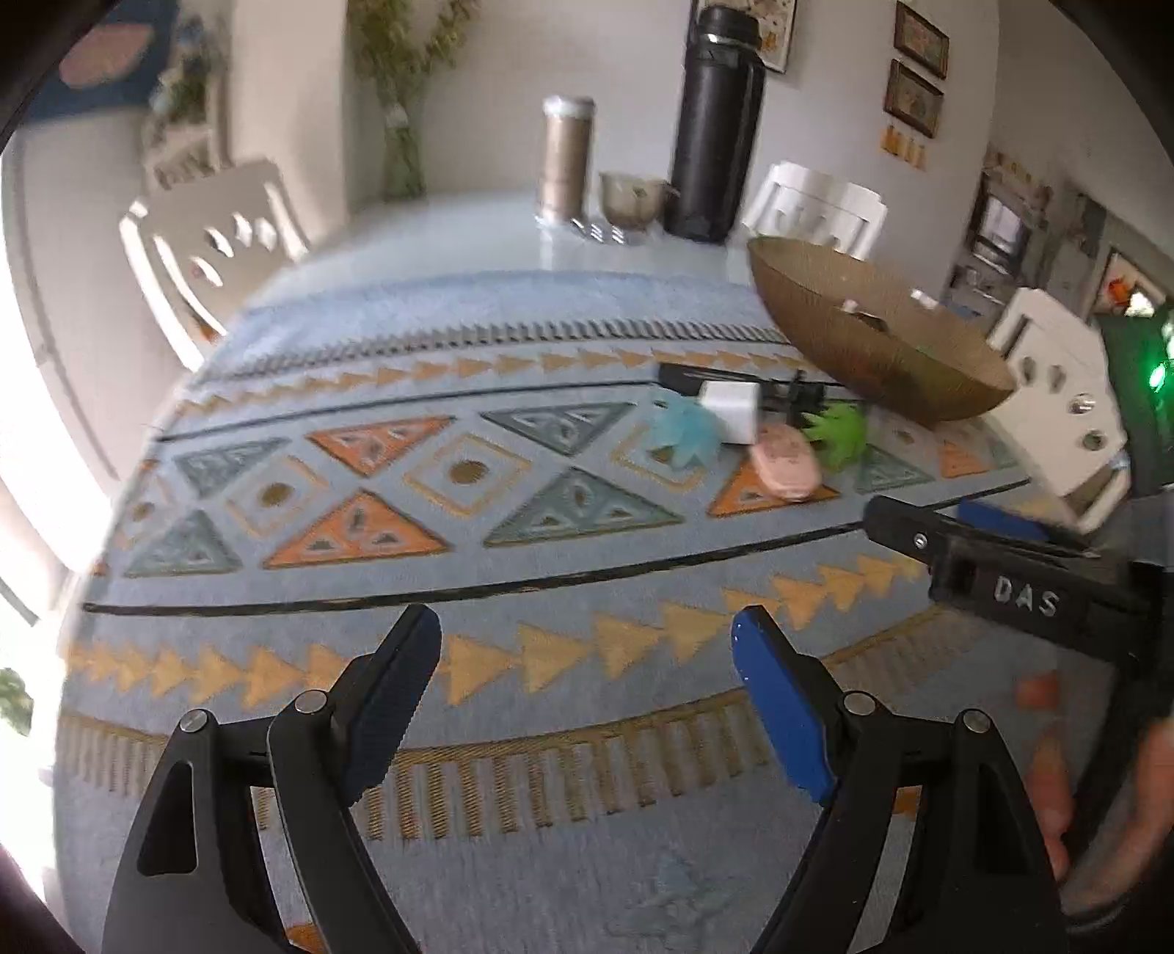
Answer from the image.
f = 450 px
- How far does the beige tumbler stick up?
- 18.5 centimetres
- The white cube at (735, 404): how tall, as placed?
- 3.3 centimetres
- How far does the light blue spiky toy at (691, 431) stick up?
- 2.2 centimetres
